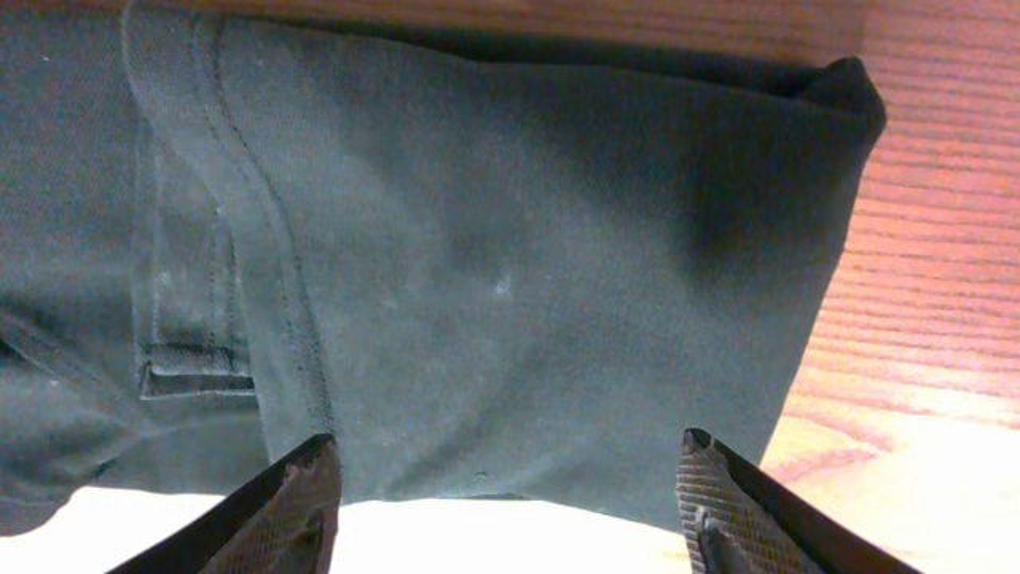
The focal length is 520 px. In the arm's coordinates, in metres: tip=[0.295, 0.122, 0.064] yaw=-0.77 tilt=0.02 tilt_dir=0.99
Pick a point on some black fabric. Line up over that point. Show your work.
Black fabric: pixel (486, 260)
Spot straight below the gripper: (507, 298)
Offset right in the image ~ -0.006 m
Offset up in the image ~ 0.016 m
Image right, in the arm's axes = (cos(yaw), sin(yaw)) = (cos(-0.77), sin(-0.77)) = (0.718, -0.696)
Image up, in the arm's axes = (-sin(yaw), cos(yaw)) = (0.696, 0.718)
Move = offset right * image right + offset up * image up = -0.006 * (0.718, -0.696) + 0.016 * (0.696, 0.718) = (0.007, 0.016) m
Goal = tip + move = (0.295, 0.122) + (0.007, 0.016) = (0.302, 0.138) m
Distance to move = sqrt(0.007**2 + 0.016**2) = 0.017 m
Lined up before moving (within 0.02 m)? 0.017 < 0.02, so yes
